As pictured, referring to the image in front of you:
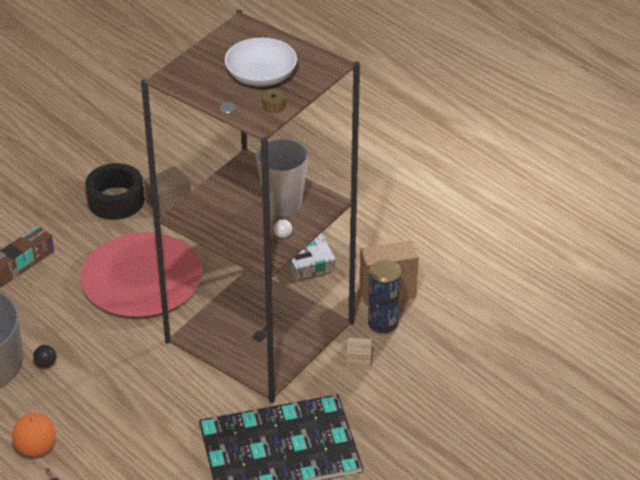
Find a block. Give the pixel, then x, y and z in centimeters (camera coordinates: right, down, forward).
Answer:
[358, 354], at (6.4, 19.1, 268.4)

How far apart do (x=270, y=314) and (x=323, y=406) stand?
0.701 ft

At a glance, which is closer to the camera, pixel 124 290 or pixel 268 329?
pixel 268 329

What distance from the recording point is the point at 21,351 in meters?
2.702

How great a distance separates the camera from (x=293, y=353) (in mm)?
2728

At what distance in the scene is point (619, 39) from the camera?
11.178ft

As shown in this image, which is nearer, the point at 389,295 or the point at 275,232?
the point at 275,232

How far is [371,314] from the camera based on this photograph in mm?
2747

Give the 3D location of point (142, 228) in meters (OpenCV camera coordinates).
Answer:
(-0.328, -0.021, 2.967)

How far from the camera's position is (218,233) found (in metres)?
2.541

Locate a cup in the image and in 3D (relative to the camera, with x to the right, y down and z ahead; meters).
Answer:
[285,175], at (-0.054, -0.100, 2.497)

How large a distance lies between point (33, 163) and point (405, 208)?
726 mm

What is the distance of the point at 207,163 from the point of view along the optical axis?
3105mm

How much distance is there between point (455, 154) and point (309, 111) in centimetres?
31.5

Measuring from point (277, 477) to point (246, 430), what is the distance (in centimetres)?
11.0

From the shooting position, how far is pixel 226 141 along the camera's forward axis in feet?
10.348

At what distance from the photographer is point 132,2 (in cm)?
350.6

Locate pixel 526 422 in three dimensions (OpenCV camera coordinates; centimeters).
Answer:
(33.8, 29.8, 262.3)
